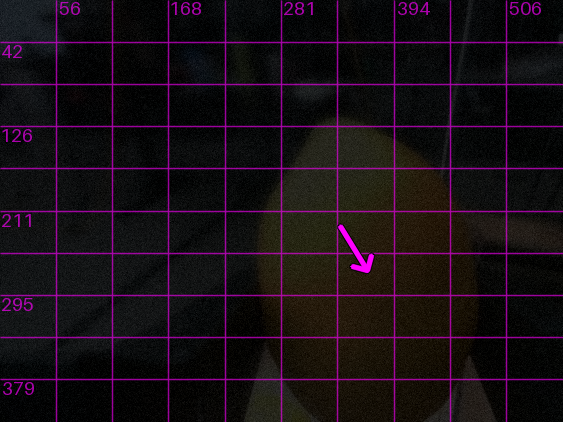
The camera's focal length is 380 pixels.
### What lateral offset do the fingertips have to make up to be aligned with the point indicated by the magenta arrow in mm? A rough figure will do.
3 millimeters to the left

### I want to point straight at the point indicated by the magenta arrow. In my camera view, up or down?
Up

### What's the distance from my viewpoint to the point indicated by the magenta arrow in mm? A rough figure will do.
About 78 millimeters

